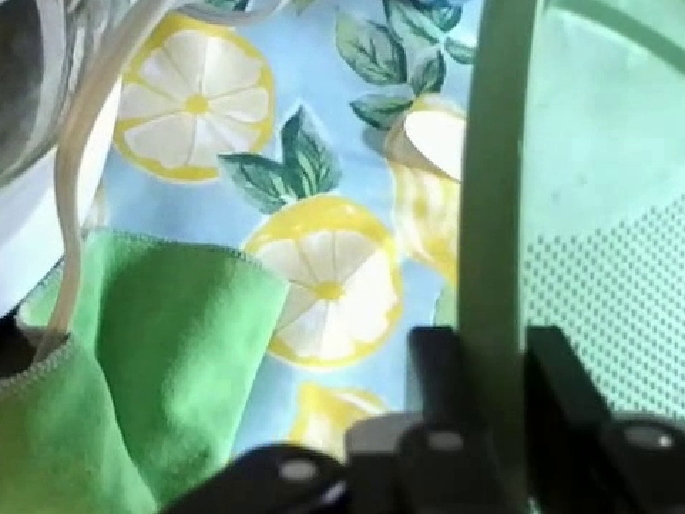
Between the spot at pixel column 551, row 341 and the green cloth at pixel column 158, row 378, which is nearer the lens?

spot at pixel column 551, row 341

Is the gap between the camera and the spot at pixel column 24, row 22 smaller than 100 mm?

no

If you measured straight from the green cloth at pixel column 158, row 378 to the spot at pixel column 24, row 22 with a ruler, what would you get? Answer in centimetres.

12.5

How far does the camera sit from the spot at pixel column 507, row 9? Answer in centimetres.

17.7

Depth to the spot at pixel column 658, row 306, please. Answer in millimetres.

216

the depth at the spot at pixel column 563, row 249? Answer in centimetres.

20.8

